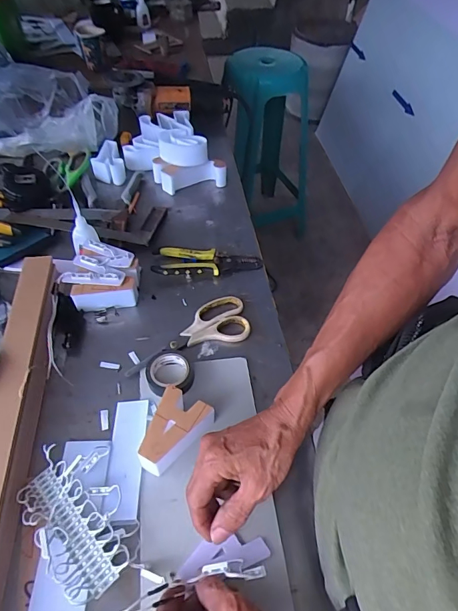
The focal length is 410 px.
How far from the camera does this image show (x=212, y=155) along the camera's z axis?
109.4cm

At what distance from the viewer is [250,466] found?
363mm

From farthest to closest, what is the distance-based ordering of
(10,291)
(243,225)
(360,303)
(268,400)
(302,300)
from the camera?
(302,300) → (243,225) → (10,291) → (268,400) → (360,303)

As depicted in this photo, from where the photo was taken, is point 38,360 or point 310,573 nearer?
point 310,573

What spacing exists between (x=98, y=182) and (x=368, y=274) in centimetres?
60.0

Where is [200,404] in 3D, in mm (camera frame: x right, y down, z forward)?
(-31, 110, 456)

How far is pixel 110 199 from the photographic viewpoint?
0.76 metres

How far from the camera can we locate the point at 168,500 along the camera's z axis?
429mm

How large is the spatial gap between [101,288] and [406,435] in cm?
43.8

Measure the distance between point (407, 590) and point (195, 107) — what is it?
0.98 m

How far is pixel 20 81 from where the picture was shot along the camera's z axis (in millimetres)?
803

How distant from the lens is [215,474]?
363 mm

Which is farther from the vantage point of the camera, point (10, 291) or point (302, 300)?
point (302, 300)

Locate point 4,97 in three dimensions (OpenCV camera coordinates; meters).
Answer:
(-0.436, -0.403, 0.793)

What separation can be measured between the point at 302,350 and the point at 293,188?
3.478 ft

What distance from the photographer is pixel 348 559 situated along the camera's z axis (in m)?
0.27

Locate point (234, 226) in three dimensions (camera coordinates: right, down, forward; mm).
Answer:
(9, -142, 725)

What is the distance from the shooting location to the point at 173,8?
138.4 cm

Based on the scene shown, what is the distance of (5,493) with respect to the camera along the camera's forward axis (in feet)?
1.36

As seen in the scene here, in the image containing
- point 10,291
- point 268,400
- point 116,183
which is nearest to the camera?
point 268,400

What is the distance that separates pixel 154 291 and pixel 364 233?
1.50 m

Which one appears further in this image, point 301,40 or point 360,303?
point 301,40

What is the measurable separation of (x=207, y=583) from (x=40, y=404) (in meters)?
0.27
